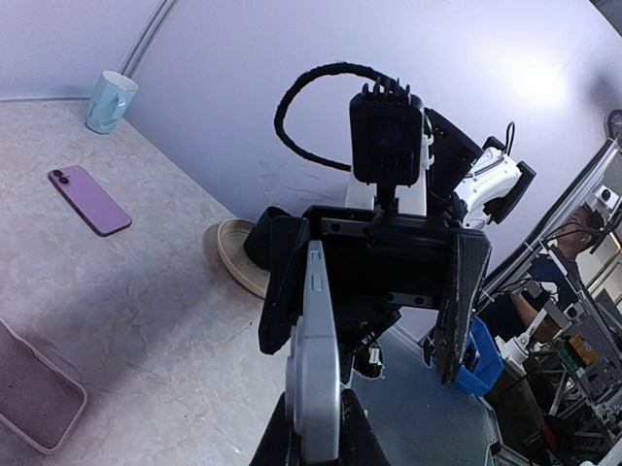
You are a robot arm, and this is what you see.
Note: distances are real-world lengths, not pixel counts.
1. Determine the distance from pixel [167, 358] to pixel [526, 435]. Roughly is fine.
344 centimeters
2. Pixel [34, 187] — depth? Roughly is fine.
36 centimeters
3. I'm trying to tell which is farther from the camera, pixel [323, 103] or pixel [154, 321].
pixel [323, 103]
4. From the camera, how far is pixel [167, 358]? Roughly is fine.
34 centimeters
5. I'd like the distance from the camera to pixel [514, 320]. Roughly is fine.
122 centimeters
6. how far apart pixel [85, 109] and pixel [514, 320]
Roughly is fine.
160 centimeters
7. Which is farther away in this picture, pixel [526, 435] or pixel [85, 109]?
pixel [526, 435]
